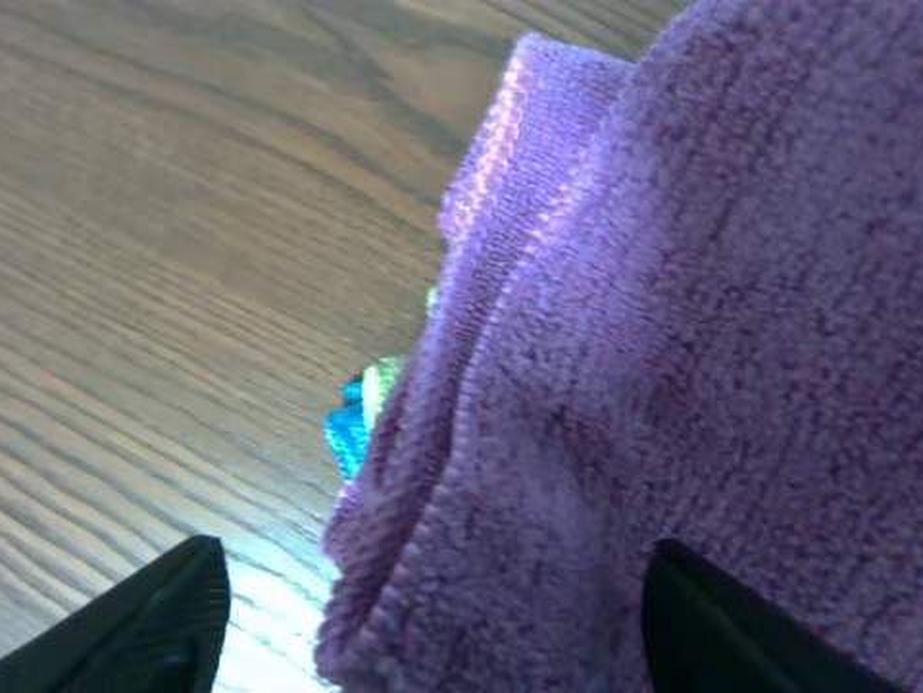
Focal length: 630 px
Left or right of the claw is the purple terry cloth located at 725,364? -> Right
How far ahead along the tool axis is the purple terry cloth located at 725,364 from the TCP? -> 1.8 cm
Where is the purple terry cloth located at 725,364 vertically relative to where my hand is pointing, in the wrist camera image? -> 2.6 cm up
